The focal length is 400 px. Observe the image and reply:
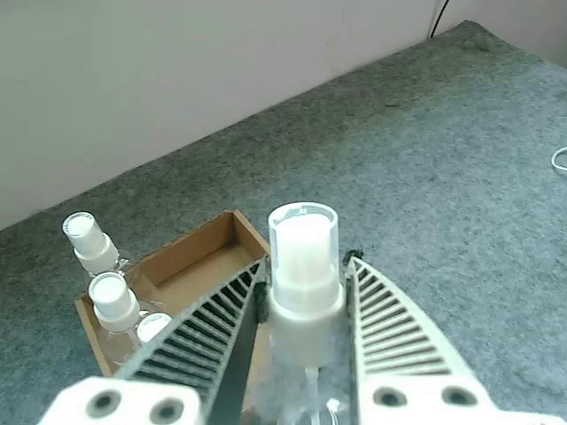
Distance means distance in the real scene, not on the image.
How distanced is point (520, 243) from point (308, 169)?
0.731 ft

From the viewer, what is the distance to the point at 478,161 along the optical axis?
0.447 metres

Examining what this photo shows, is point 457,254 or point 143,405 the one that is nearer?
point 143,405

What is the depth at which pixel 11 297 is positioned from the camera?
37.3 cm

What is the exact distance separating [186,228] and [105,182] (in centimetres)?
12.7

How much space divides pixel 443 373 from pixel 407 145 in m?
0.420

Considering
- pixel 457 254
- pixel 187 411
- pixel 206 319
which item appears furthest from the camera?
pixel 457 254

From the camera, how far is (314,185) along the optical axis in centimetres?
43.9

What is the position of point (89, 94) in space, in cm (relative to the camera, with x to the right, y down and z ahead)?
(-18.9, -11.6, 39.3)

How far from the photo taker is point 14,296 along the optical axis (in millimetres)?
375

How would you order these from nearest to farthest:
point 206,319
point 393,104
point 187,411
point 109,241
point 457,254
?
point 187,411 → point 206,319 → point 109,241 → point 457,254 → point 393,104

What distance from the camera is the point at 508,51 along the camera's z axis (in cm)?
58.3

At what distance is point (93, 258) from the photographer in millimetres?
254

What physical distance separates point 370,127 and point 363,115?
0.024m

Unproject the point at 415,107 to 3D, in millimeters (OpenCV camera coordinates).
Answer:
(170, -135, 515)

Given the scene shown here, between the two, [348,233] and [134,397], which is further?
[348,233]

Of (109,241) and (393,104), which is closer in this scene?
(109,241)

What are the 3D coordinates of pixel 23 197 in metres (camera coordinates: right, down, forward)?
(-0.272, -0.015, 0.421)

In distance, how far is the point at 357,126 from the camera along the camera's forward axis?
0.500 metres

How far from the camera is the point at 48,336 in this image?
0.347m

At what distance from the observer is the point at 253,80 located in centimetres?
49.2

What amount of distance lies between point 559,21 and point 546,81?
1.272ft

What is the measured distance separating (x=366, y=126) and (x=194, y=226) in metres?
0.245
